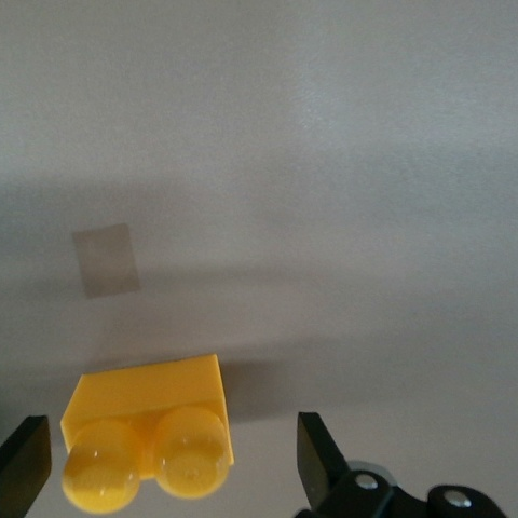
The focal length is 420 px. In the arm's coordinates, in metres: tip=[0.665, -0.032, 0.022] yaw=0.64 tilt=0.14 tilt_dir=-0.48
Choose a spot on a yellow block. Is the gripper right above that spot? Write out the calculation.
Yellow block: at (147, 425)
Spot straight below the gripper: (175, 421)
Error right in the image ≈ -0.011 m
Error up in the image ≈ 0.000 m
Image right, in the arm's axes = (cos(yaw), sin(yaw)) = (cos(0.64), sin(0.64)) = (0.802, 0.597)
Image up, in the arm's axes = (-sin(yaw), cos(yaw)) = (-0.597, 0.802)
Move = error right · image right + error up · image up = -0.011 · (0.802, 0.597) + 0.000 · (-0.597, 0.802) = (-0.009, -0.007) m
Goal = tip + move = (0.665, -0.032) + (-0.009, -0.007) = (0.656, -0.039) m
Distance to move = √((-0.009)² + (-0.007)²) = 0.011 m
Lined up (within 0.02 m)? 0.011 < 0.02, so yes
